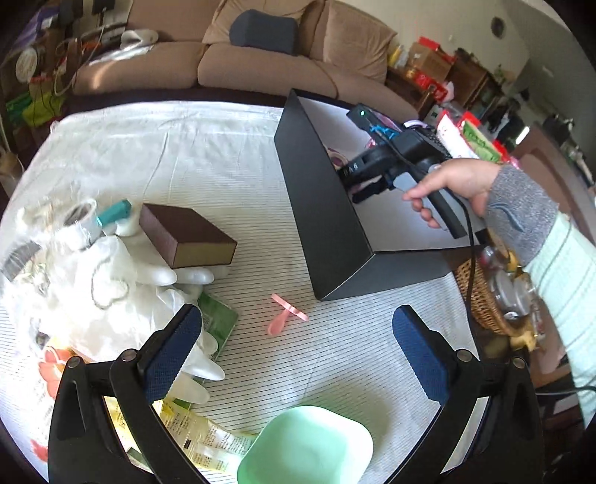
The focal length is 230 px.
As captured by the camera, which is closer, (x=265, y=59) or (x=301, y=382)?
(x=301, y=382)

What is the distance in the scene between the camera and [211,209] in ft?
0.960

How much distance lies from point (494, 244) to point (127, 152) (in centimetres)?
67.8

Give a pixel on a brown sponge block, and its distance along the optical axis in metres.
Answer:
[186, 232], 0.189 metres

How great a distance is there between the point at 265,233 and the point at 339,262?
11.6 centimetres

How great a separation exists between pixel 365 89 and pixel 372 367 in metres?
1.227

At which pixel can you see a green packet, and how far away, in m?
(220, 319), 0.217 m

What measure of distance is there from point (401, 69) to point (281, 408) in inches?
86.61

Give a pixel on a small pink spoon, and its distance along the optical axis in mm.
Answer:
[276,325], 229 mm

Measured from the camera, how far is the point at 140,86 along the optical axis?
0.586 m

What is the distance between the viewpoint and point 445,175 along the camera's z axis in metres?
0.225

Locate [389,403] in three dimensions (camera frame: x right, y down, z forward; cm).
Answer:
(11.9, 20.7, 22.0)

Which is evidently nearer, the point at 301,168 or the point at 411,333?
the point at 411,333

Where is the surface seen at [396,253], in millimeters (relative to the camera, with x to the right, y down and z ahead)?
(85, 11, 183)

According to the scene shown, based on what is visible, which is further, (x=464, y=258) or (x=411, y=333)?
(x=464, y=258)

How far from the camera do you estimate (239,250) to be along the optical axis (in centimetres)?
27.4

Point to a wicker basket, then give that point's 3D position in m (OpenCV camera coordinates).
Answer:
(480, 298), at (0.327, 0.103, 0.301)

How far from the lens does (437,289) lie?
0.352 m

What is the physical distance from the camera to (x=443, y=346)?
0.221 ft

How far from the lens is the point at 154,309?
151 millimetres

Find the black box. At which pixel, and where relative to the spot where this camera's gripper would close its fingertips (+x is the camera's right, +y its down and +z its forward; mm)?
(335, 223), offset (40, -52, 101)

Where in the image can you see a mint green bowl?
(308, 447)

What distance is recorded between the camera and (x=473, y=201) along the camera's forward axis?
0.212 meters
